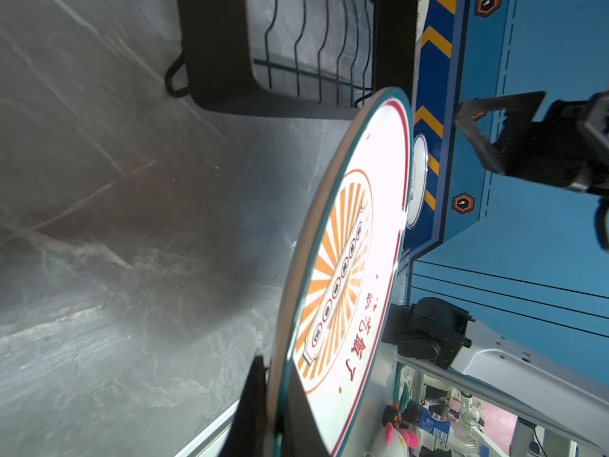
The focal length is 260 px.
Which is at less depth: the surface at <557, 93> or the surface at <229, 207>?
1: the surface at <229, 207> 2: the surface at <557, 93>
1
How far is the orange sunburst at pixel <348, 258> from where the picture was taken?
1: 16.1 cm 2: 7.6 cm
1
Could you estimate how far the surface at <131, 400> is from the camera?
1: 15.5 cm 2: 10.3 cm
1
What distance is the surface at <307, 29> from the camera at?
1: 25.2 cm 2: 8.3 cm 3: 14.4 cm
1
